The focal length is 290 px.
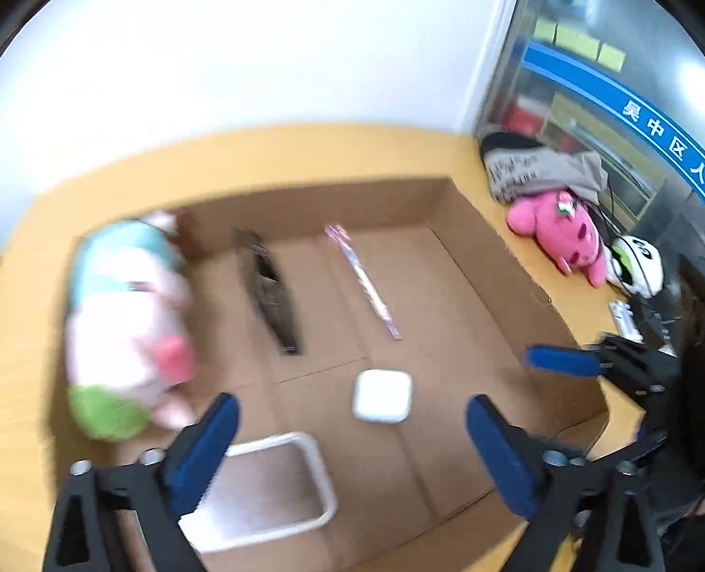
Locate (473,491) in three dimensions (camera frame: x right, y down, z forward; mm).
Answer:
(106, 174, 189)

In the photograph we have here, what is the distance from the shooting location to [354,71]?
0.601 meters

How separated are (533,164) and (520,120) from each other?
0.450 m

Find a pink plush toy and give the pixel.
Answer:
(559, 233)

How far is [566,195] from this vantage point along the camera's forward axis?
380 mm

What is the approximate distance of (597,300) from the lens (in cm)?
40.4

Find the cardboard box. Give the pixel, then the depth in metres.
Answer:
(466, 252), 0.347 metres

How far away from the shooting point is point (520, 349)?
0.927 feet

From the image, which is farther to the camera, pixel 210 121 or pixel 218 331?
pixel 210 121

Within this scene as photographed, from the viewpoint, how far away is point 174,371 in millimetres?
177

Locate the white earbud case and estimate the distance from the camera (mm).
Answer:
(382, 396), 217 mm

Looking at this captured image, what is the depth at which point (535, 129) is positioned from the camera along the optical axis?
708mm

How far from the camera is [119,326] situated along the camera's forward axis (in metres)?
0.145

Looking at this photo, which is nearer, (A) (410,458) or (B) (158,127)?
(A) (410,458)

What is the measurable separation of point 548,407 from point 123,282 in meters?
0.417

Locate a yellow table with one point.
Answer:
[310, 147]

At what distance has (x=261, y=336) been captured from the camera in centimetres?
25.8

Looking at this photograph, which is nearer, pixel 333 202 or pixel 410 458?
pixel 410 458

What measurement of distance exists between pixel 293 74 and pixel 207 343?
2.126ft

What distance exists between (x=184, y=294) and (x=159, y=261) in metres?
0.042

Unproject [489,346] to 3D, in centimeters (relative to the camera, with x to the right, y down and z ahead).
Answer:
(15.1, 6.5, 29.2)
